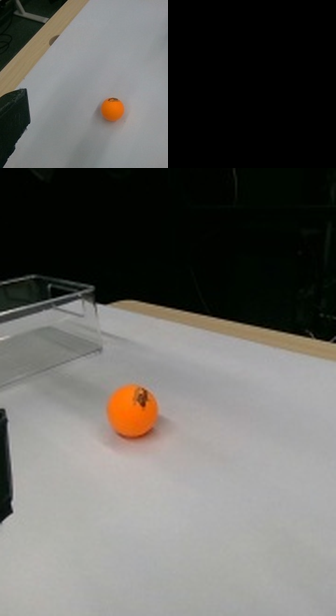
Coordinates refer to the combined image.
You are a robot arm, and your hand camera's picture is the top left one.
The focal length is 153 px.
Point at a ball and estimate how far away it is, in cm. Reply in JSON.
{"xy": [113, 109], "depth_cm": 25.3}
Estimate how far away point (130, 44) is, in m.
0.37
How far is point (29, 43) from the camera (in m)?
0.46
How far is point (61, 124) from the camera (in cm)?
29.3
